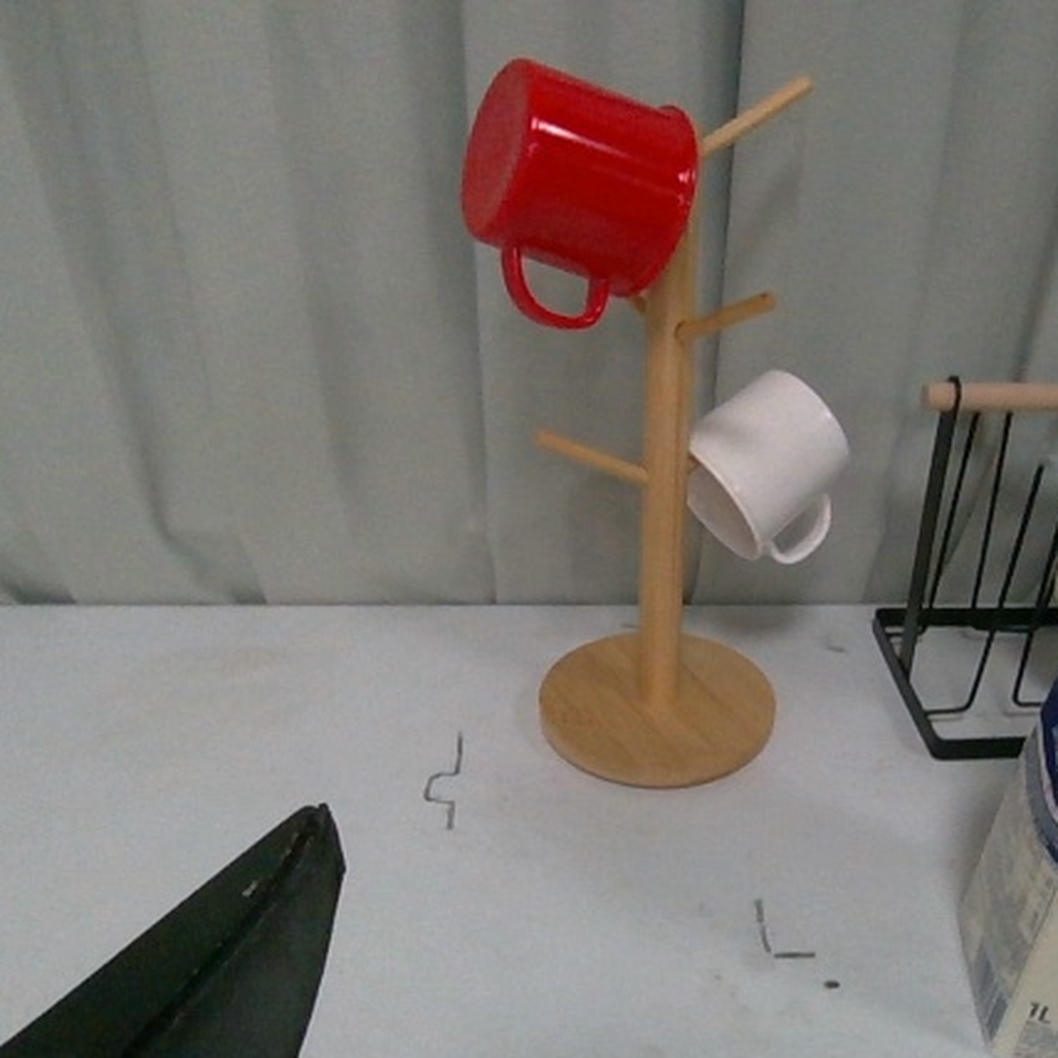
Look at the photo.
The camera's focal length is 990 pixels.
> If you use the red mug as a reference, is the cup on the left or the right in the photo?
Right.
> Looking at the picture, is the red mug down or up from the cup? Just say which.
Up.
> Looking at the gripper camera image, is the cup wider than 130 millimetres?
No.
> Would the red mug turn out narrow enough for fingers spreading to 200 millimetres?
Yes.
